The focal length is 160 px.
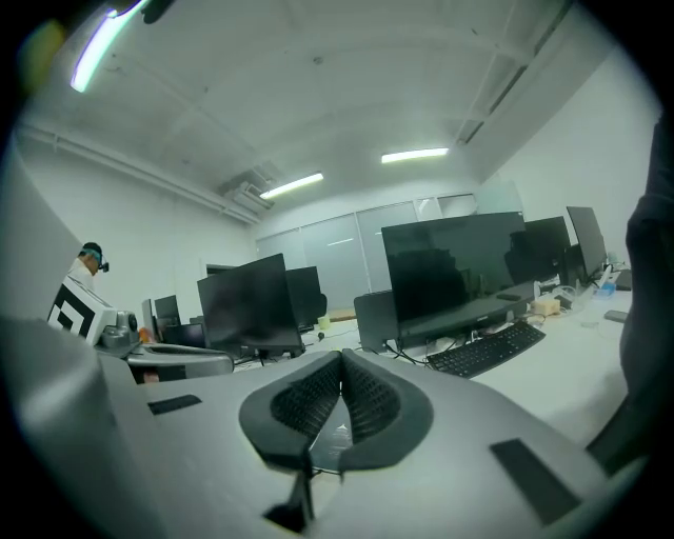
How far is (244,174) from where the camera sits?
2848mm

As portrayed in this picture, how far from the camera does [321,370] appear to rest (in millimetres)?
83

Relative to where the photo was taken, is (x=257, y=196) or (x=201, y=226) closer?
(x=201, y=226)

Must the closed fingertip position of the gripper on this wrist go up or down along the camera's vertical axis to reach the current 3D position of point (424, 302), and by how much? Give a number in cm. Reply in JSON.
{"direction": "down", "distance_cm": 4.6}

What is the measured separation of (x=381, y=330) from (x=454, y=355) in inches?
11.28

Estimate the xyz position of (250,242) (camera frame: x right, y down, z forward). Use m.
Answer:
(-2.289, -0.751, 3.775)

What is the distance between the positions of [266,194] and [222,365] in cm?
334.3

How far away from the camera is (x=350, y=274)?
3299 millimetres

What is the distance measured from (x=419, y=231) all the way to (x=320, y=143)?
3.29 metres

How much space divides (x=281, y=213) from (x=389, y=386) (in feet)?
13.55

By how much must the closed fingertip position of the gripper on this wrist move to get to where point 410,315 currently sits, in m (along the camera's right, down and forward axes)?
(0.234, 0.086, 0.375)

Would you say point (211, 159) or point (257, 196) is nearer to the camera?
point (211, 159)

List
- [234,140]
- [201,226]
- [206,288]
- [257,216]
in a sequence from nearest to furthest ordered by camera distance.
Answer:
1. [206,288]
2. [234,140]
3. [201,226]
4. [257,216]

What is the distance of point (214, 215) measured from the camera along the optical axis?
9.437 feet

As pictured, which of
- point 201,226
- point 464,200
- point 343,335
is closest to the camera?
point 343,335

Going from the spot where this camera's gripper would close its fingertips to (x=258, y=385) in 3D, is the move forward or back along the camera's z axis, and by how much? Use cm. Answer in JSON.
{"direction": "back", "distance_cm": 5.1}

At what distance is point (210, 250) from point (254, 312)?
10.169 feet

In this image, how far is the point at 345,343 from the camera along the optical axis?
82.4cm

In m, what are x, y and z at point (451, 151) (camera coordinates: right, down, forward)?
(2.799, -3.030, 2.958)

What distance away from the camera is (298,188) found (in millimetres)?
3586

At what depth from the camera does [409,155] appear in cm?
237.2

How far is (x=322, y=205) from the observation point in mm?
3468

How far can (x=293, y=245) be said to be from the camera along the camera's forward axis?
3548 mm

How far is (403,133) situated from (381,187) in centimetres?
129.4

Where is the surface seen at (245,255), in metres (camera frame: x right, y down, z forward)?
(-2.311, -0.411, 3.634)

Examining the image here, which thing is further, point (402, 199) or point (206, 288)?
point (402, 199)

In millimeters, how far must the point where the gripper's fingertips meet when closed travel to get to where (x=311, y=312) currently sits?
1104
